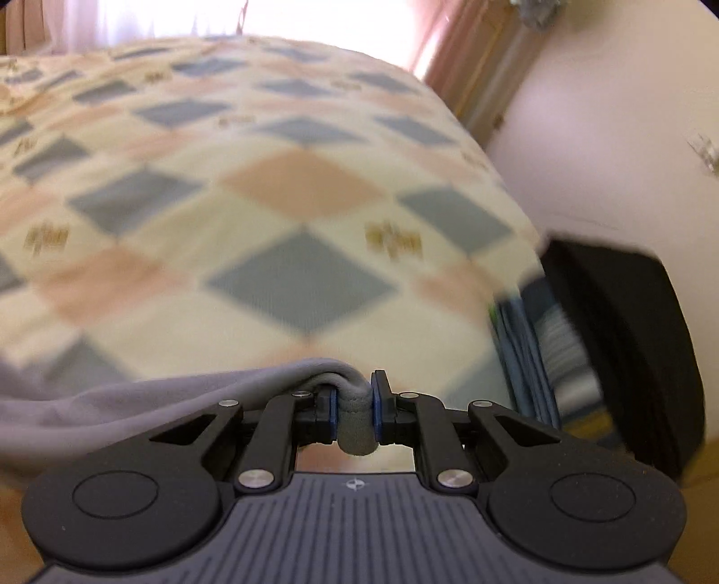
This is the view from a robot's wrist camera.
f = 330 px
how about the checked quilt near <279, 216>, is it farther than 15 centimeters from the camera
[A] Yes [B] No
A
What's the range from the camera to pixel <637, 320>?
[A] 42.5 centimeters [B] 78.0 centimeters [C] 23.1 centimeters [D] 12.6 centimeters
C
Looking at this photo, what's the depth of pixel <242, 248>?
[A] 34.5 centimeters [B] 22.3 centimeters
A
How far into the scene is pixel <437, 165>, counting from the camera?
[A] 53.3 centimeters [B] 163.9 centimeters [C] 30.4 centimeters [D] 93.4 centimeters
A
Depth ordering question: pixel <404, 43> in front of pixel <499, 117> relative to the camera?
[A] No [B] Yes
B
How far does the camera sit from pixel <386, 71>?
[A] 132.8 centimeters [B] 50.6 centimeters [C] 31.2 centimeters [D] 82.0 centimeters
D
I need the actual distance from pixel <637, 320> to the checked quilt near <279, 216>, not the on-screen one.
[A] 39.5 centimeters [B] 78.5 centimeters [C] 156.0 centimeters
A
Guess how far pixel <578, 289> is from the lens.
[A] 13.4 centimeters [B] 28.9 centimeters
B
